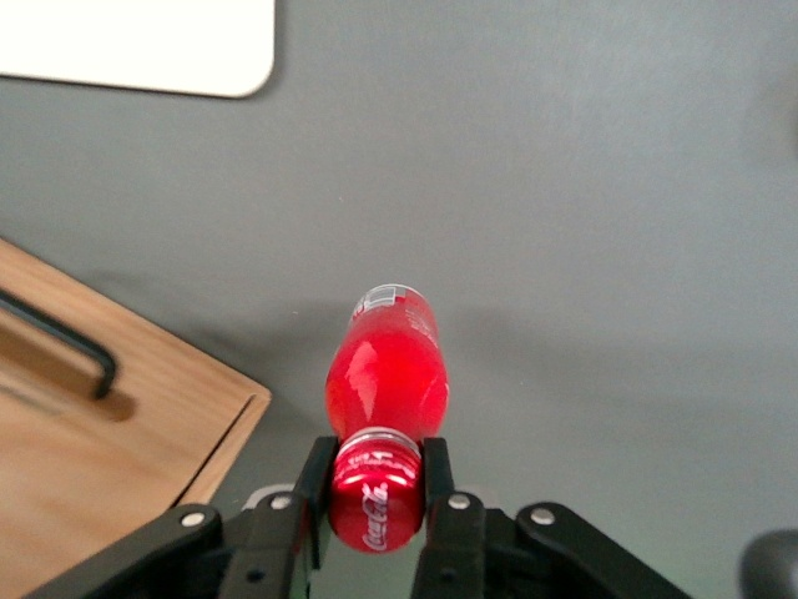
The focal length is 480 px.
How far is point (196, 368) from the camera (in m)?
0.423
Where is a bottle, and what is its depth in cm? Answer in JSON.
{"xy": [387, 389], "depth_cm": 16.0}
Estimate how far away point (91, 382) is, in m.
0.336
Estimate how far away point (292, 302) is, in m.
0.452
